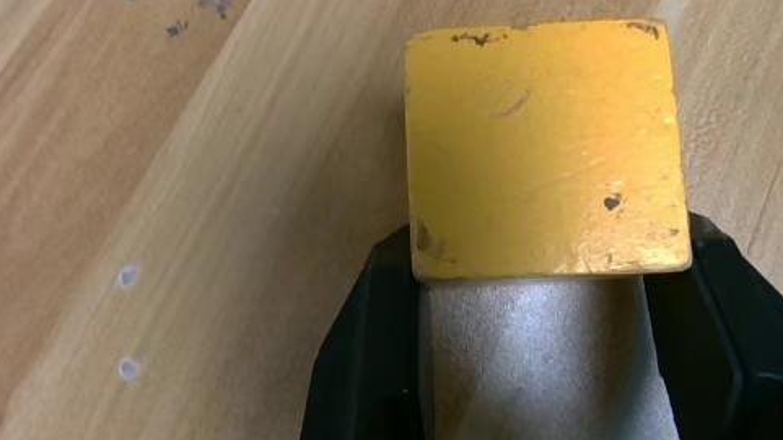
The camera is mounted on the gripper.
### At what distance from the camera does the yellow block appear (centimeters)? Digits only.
9.3

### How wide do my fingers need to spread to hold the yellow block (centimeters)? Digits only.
3.9

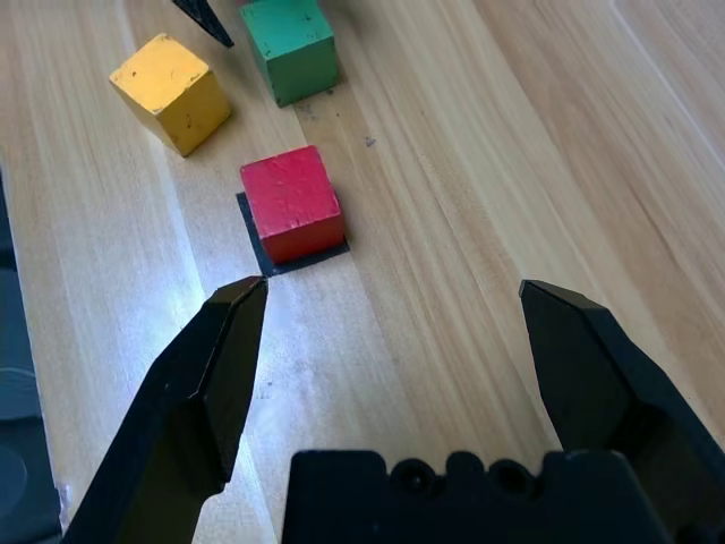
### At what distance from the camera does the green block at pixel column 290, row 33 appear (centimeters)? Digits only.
24.2

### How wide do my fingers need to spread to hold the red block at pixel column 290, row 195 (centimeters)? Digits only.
3.9

